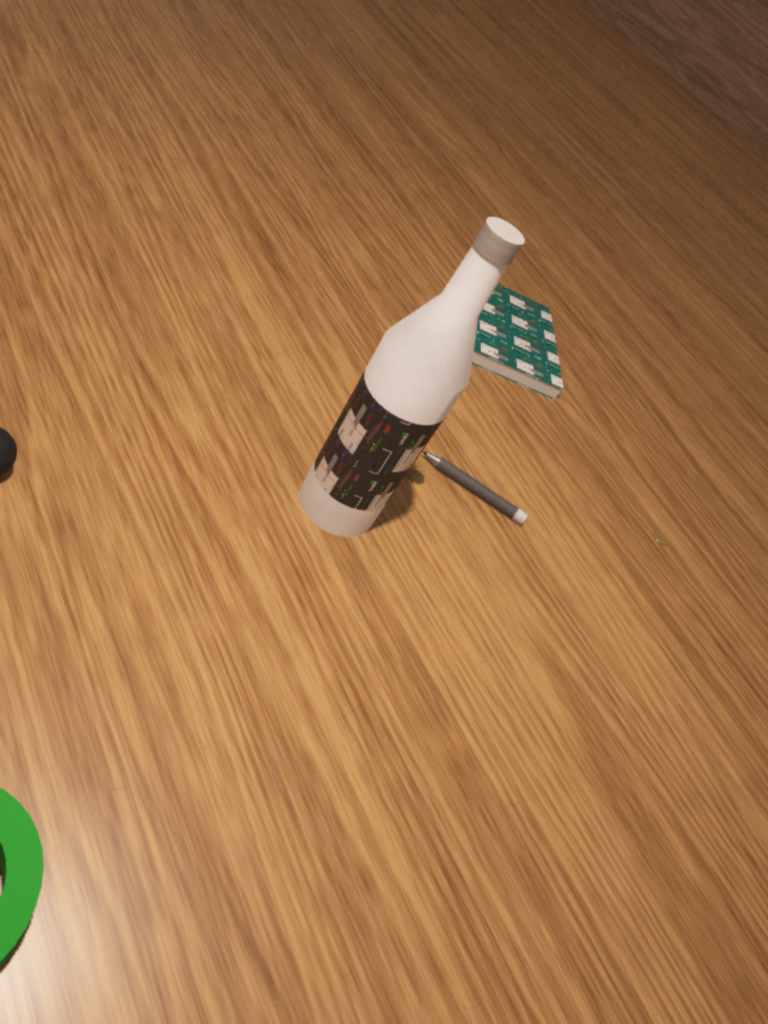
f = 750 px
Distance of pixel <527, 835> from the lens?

Looks like 57.7 cm.

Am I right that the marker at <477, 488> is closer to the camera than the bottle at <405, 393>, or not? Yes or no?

No.

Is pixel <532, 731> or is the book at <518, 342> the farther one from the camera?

the book at <518, 342>

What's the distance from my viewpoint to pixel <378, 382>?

57.9 cm, roughly.

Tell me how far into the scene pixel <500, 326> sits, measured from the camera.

Maybe 103.9 cm.

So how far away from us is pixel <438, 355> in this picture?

I'd estimate 55.2 cm.

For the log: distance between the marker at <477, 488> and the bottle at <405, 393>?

Roughly 25.7 cm.

